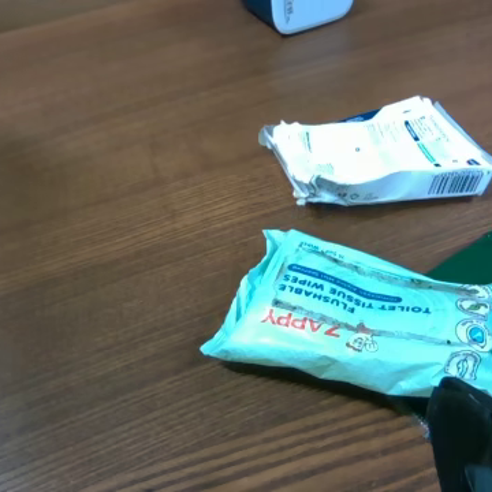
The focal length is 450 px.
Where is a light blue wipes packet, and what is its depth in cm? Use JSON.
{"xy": [338, 316], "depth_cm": 18.3}
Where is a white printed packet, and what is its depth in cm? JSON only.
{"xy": [397, 155], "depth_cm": 26.1}
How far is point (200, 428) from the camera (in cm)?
19.3
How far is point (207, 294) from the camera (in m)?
0.238
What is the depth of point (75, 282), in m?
0.253
